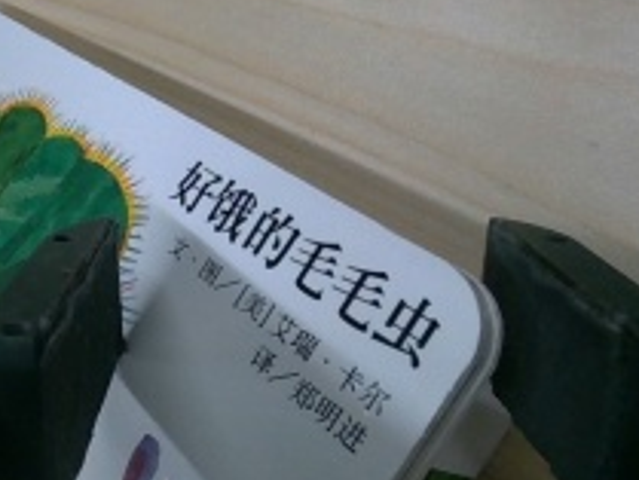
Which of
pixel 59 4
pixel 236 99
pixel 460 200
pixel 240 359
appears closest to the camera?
pixel 240 359

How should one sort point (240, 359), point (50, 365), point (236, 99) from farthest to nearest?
point (236, 99) → point (240, 359) → point (50, 365)

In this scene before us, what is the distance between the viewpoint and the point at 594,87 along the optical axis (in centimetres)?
12.6

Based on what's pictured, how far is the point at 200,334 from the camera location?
0.094 m

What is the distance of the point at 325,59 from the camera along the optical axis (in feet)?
0.478

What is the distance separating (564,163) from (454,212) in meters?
0.021

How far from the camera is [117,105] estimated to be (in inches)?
4.86

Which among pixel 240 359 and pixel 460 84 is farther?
pixel 460 84

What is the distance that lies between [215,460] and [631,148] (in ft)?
0.289

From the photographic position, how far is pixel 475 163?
0.427ft

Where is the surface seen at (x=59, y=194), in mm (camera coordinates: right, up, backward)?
(-51, 9, -125)

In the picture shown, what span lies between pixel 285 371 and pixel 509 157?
6.6cm

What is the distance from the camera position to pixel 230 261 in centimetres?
9.5

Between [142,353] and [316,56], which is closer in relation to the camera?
[142,353]

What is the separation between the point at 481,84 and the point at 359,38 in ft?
0.094

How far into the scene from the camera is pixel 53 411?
0.071 m

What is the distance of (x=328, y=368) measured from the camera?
8.4 cm

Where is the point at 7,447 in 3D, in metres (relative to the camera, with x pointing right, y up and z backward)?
(-0.034, -0.022, -0.068)

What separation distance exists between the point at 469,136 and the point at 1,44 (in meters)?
0.116

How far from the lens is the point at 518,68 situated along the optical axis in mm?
131

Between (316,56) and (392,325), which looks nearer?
(392,325)

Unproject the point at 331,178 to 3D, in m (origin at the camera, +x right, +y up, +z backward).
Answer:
(0.002, 0.013, -0.139)

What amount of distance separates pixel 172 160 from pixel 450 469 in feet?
0.223
